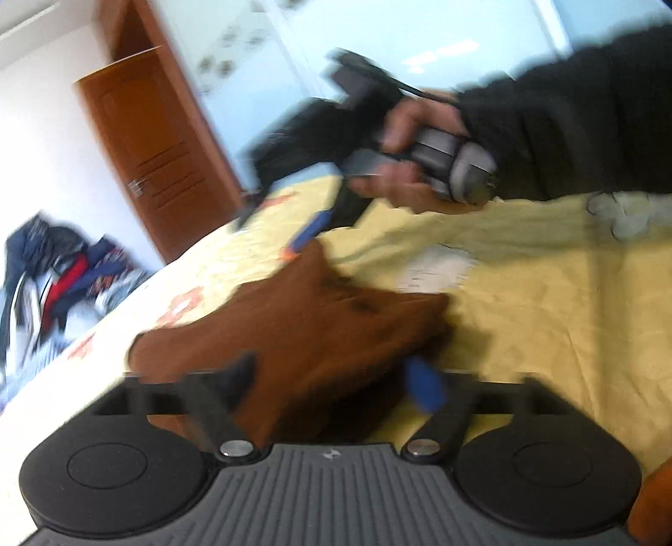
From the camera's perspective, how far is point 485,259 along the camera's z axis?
24.1 cm

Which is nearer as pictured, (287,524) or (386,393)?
(287,524)

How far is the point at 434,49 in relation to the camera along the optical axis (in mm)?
643

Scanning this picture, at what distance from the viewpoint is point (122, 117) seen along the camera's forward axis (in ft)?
6.28

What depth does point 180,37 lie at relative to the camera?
45.74 inches

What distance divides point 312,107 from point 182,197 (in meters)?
2.52

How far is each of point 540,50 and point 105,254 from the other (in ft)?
8.03

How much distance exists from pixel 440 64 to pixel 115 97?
253.6 centimetres

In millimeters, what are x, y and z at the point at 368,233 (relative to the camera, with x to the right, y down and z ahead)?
(38, -46, 373)

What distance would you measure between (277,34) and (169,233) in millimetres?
1892

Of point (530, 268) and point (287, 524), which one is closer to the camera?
point (287, 524)

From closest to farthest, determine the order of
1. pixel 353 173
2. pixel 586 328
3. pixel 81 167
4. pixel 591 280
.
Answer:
pixel 586 328
pixel 591 280
pixel 353 173
pixel 81 167

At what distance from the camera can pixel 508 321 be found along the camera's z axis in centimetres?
17.5

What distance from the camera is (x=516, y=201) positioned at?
11.91 inches

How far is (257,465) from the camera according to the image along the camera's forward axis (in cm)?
5.4

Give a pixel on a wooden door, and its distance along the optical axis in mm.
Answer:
(157, 152), 2169 mm

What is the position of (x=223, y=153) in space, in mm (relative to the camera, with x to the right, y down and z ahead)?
(-590, -629, 1530)

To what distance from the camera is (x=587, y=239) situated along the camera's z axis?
0.656 ft

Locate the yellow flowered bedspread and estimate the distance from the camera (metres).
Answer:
(548, 301), 0.171 metres

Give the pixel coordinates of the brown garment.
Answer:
(302, 310)
